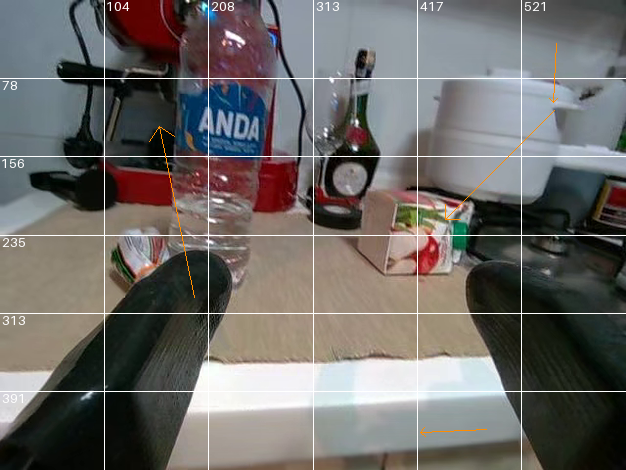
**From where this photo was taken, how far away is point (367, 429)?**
21.1 cm

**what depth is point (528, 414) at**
7.9 cm

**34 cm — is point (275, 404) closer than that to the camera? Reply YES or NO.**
YES

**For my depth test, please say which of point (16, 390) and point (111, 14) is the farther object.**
point (111, 14)

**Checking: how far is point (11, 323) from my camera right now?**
22.1 cm

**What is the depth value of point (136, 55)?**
49.2 cm

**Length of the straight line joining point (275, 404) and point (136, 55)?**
47.4 cm

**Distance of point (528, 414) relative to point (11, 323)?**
25.6 cm

